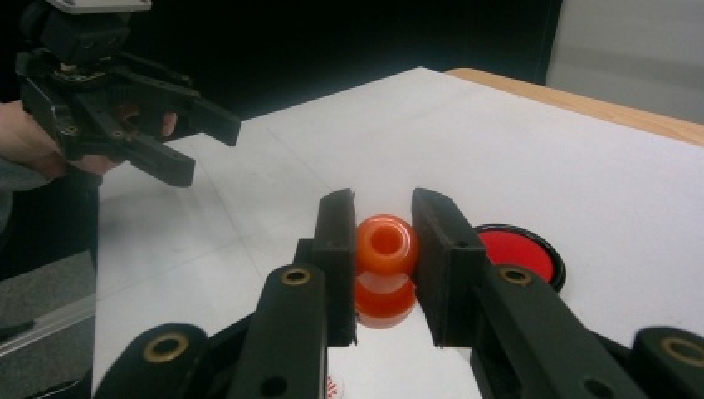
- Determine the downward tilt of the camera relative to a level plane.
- 35 deg.
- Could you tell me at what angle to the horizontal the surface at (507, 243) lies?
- 0 deg.
